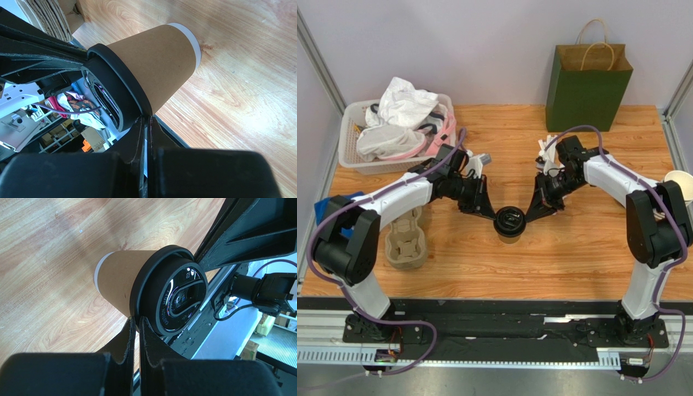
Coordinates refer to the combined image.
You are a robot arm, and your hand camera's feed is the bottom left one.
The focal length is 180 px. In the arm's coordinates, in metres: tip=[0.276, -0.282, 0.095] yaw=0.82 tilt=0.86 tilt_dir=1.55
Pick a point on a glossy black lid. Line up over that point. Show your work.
Glossy black lid: at (175, 297)
Where the gripper would land: (116, 310)
Offset right in the image ≈ 0.026 m
Offset up in the image ≈ 0.020 m
Image right, in the arm's axes = (cos(yaw), sin(yaw)) = (cos(0.82), sin(0.82)) = (0.682, 0.731)
Image up, in the arm's axes = (-sin(yaw), cos(yaw)) = (-0.731, 0.682)
Move = offset right * image right + offset up * image up = 0.026 * (0.682, 0.731) + 0.020 * (-0.731, 0.682) = (0.003, 0.033) m
New position = tip + move = (0.276, -0.282) + (0.003, 0.033) = (0.279, -0.249) m
Length of the move = sqrt(0.003^2 + 0.033^2) = 0.033 m
Lined up already (within 0.02 m)? 0.033 >= 0.02, so no
